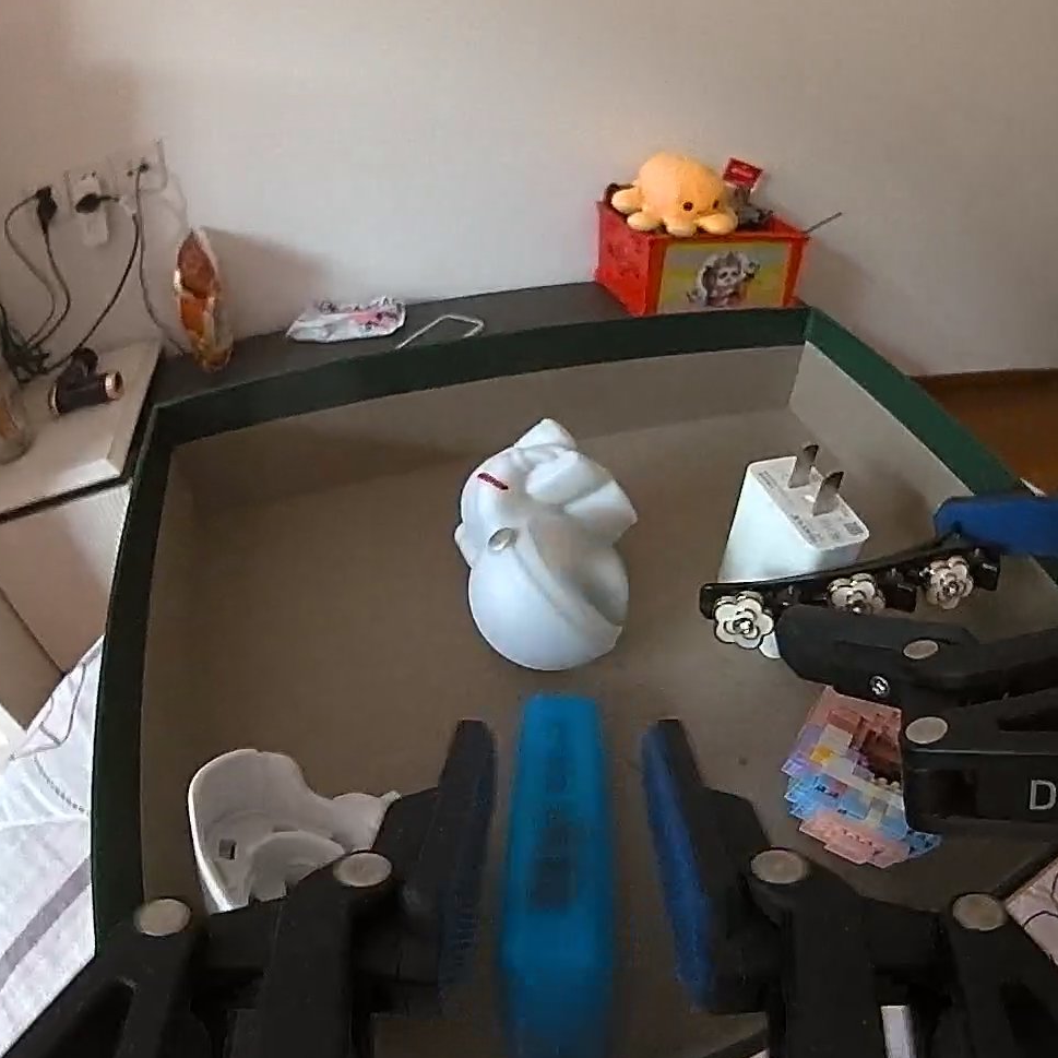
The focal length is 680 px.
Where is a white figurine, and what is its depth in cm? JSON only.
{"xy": [546, 560], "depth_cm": 17.5}
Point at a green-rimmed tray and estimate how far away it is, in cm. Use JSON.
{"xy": [126, 560], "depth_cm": 15.6}
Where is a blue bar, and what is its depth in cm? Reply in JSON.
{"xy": [557, 888], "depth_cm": 13.3}
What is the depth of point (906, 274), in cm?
142.1
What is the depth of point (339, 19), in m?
0.72
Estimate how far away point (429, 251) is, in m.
1.05
